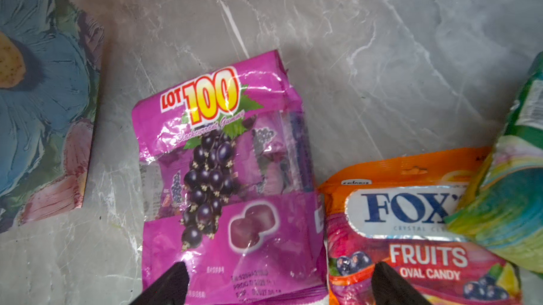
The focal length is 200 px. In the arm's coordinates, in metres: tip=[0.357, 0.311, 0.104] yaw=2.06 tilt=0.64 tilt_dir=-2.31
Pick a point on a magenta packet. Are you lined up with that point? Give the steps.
Magenta packet: at (233, 204)
Going straight down, the gripper lands at: (290, 257)
Gap right in the image ≈ -0.040 m
Gap up in the image ≈ 0.027 m
Image right, in the arm's axes = (cos(yaw), sin(yaw)) = (cos(2.06), sin(2.06)) = (-0.470, 0.883)
Image up, in the arm's axes = (-sin(yaw), cos(yaw)) = (-0.883, -0.470)
Move = gap right × image right + gap up × image up = -0.040 × (-0.470, 0.883) + 0.027 × (-0.883, -0.470) = (-0.005, -0.048) m
Goal = tip + move = (0.357, 0.311) + (-0.005, -0.048) = (0.352, 0.263) m
Length of the move = √((-0.005)² + (-0.048)²) = 0.048 m
Lined up (within 0.02 m)? 0.048 ≥ 0.02, so no
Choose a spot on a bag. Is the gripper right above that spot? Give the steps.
Bag: at (390, 199)
Going straight down, the gripper lands at: (290, 257)
Gap right in the image ≈ 0.065 m
Gap up in the image ≈ 0.030 m
Image right, in the arm's axes = (cos(yaw), sin(yaw)) = (cos(2.06), sin(2.06)) = (-0.470, 0.883)
Image up, in the arm's axes = (-sin(yaw), cos(yaw)) = (-0.883, -0.470)
Move = gap right × image right + gap up × image up = 0.065 × (-0.470, 0.883) + 0.030 × (-0.883, -0.470) = (-0.057, 0.043) m
Goal = tip + move = (0.357, 0.311) + (-0.057, 0.043) = (0.300, 0.354) m
Length of the move = √((-0.057)² + 0.043²) = 0.071 m
Lined up (within 0.02 m)? 0.071 ≥ 0.02, so no
